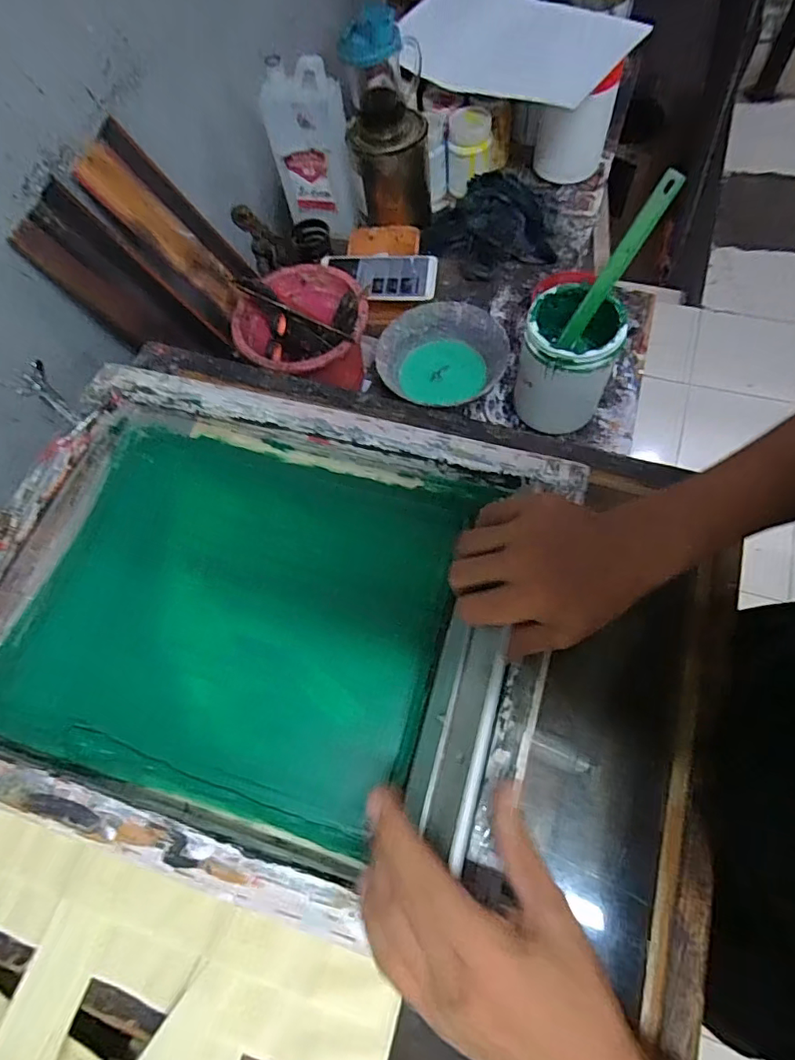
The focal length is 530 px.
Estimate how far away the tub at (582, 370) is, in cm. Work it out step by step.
Edge pixels: (590, 286), (539, 432)
True span ≈ 17.4 cm
Span in the image = √((590 - 539)² + (432 - 286)²) = 155 px
Depth = focal length · true span / span in the image = 530 · 17.4 / 155 = 59.5 cm
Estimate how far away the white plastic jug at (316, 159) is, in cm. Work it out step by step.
Edge pixels: (302, 55), (342, 241)
True span ≈ 26.6 cm
Span in the image = √((342 - 302)² + (241 - 55)²) = 190 px
Depth = focal length · true span / span in the image = 530 · 26.6 / 190 = 74.2 cm
